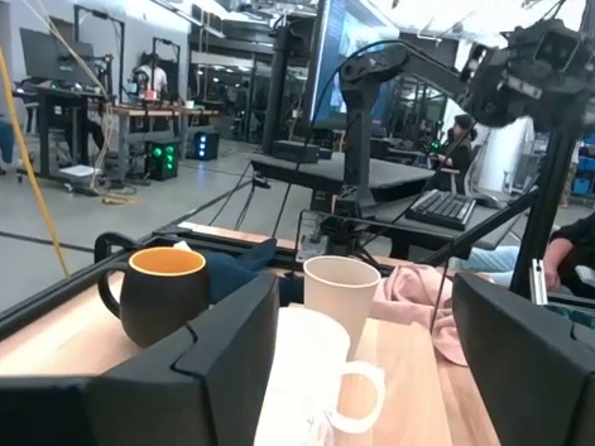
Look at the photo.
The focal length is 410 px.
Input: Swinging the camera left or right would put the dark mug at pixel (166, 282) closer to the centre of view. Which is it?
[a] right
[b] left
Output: b
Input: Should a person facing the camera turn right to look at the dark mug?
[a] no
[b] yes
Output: b
